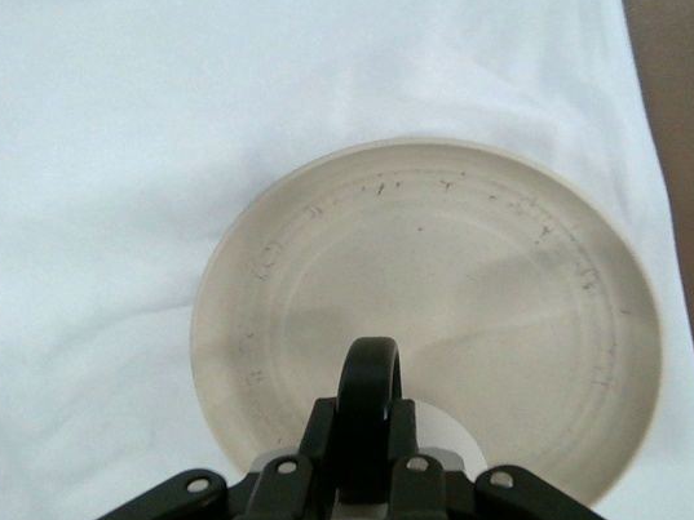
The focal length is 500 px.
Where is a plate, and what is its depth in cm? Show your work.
Position in the image: (450, 248)
Opposite edges: (199, 291), (661, 334)
Size in pixels = √((661 - 199)² + (334 - 291)²) = 464 px
Real size ≈ 22.9 cm
Depth = focal length · real size / size in pixels = 500 · 22.9 / 464 = 24.7 cm
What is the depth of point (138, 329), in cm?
27.8
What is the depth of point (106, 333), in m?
0.280
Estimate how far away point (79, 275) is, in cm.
27.2
